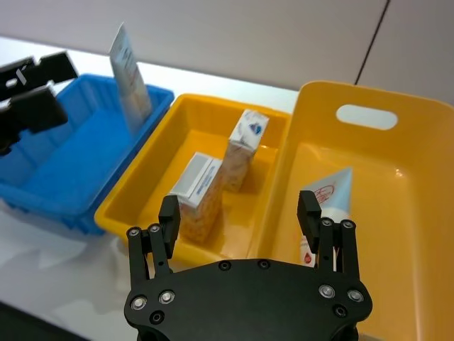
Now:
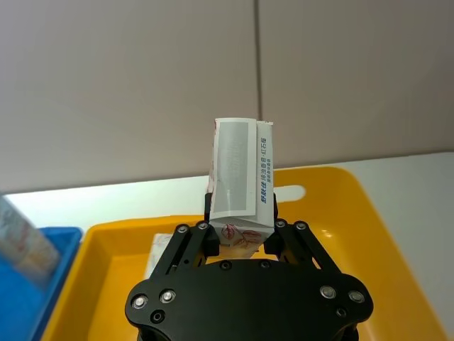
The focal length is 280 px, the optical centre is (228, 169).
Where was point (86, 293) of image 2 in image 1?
[166, 146]
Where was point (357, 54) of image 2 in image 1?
out of view
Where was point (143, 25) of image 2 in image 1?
out of view
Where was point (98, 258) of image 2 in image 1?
[181, 125]
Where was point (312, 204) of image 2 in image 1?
[396, 140]
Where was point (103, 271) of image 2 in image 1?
[181, 137]
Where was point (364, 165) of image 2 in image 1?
out of view
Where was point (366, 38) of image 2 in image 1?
out of view
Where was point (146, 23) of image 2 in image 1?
out of view
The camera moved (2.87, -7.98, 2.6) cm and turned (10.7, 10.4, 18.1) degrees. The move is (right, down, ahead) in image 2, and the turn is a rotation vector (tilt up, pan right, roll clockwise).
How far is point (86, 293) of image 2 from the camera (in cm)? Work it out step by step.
In image 1: (166, 146)
Lens distortion: small
Without the rotation = (166, 146) rotated by (-10.7, -10.4, -18.1) degrees = (114, 228)
Shift in y = 228 - 293 = -65 px
Pixels from centre = 228 - 169 = 59 px
Depth = (focal length × move down - pixels from centre × move ahead) / shift = (280 × (-7.98) - 59 × 2.6) / (-65) = (-2234.4 - 153.4) / (-65) = -2387.8 / (-65) = 36.7 cm
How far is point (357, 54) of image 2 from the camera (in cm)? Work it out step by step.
In image 1: out of view, so can't triangulate
Estimated depth ≈ 36.3 cm
